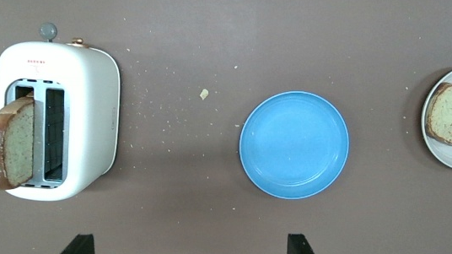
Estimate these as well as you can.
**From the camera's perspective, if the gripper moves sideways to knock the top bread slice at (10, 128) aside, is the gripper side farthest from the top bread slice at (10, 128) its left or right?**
right

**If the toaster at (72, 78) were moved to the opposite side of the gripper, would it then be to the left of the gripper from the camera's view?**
no

